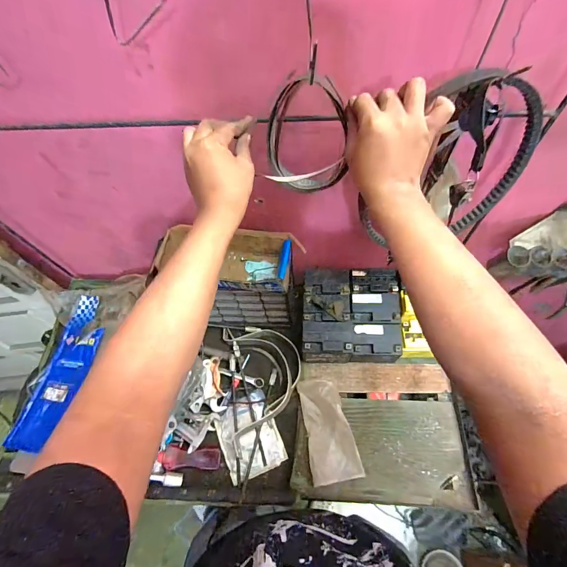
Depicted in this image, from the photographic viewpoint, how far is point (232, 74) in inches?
18.76

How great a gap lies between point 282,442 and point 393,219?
0.552 meters

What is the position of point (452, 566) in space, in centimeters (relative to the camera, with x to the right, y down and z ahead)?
(57.4, 96.2, 107.8)

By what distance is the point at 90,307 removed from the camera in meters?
0.853

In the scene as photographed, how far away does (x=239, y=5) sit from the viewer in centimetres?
38.2

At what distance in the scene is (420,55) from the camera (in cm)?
42.3

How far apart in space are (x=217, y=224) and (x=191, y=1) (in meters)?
0.256

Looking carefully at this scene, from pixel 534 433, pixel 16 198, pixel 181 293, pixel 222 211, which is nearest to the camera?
pixel 534 433

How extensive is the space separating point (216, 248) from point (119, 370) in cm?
16.5

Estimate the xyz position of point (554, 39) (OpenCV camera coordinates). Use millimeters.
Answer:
(322, -289, 391)

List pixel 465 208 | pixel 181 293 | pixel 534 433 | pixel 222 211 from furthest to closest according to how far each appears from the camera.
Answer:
pixel 465 208 > pixel 222 211 > pixel 181 293 > pixel 534 433

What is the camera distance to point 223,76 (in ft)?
1.589

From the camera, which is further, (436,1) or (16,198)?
(16,198)

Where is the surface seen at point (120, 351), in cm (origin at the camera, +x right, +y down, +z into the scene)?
(-15.5, 6.5, 31.3)

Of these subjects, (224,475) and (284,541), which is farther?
(224,475)

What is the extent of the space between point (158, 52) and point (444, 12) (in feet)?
1.163

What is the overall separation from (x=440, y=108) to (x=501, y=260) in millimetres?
346

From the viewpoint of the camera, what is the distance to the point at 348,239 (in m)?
0.775

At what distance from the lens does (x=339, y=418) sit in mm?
699

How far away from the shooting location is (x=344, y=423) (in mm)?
695

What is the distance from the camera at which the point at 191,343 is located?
0.357 metres

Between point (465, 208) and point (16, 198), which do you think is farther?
point (16, 198)

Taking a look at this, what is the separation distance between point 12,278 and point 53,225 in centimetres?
16.0
